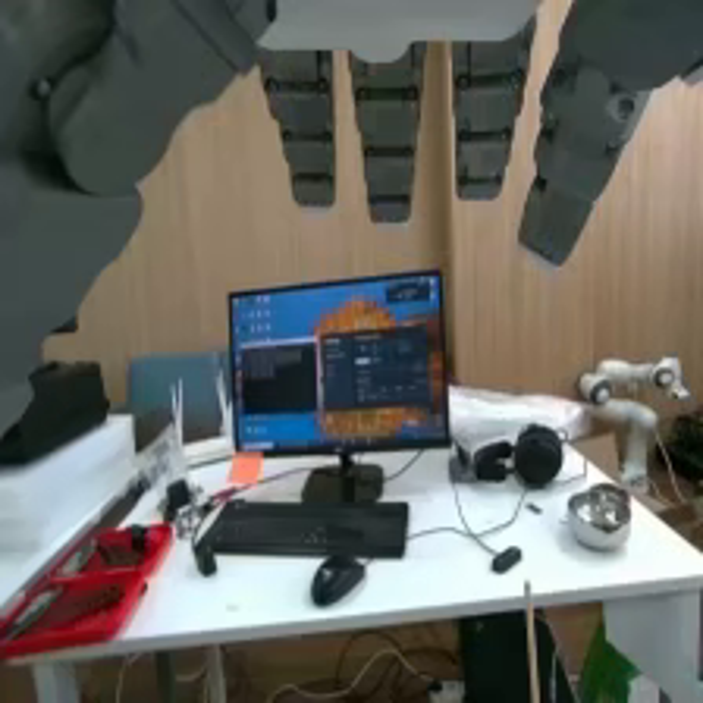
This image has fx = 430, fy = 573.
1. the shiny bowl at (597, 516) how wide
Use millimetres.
110 mm
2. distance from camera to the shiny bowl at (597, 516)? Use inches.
31.5 in
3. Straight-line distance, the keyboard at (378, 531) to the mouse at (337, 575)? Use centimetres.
15.8 cm
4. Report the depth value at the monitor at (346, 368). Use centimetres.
106.0 cm
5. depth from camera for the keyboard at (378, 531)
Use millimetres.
881 mm
